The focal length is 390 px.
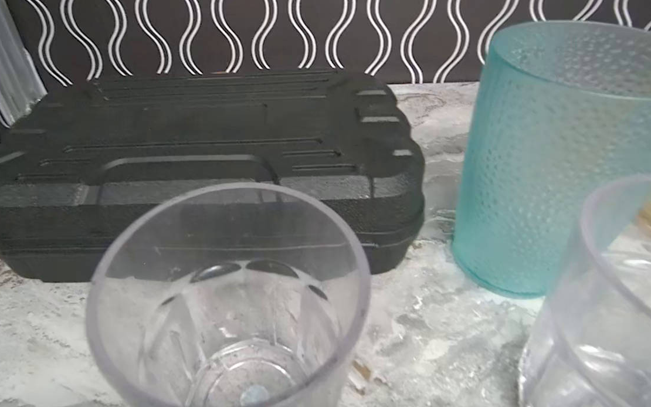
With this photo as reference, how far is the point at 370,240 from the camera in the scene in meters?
0.202

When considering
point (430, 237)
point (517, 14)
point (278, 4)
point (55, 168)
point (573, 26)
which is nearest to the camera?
point (55, 168)

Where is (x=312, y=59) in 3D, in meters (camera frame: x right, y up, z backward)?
(-0.019, 0.153, -0.456)

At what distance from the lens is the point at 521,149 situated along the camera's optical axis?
0.572ft

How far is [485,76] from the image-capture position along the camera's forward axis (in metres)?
0.187

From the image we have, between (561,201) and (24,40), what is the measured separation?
20.55 inches

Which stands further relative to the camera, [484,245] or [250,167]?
[484,245]

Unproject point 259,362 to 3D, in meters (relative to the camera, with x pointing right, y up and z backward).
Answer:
(-0.033, -0.073, -0.187)

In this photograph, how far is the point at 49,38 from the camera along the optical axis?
41.1cm

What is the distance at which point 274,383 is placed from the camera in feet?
0.591

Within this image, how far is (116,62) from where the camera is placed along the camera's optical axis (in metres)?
0.434

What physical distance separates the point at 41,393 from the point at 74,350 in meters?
0.023

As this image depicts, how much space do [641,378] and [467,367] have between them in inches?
3.01

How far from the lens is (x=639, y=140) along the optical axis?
0.157 metres

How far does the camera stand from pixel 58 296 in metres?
0.209

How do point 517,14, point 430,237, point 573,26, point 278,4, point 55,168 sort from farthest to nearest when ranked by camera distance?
point 517,14, point 278,4, point 430,237, point 573,26, point 55,168

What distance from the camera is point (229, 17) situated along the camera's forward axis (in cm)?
42.3

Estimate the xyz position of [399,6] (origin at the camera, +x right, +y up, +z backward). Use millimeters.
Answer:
(73, 193, -434)

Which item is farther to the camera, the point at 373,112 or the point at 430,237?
the point at 430,237

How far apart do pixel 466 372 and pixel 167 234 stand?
150 mm

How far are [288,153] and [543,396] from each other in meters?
0.146

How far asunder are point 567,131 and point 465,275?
3.94 inches
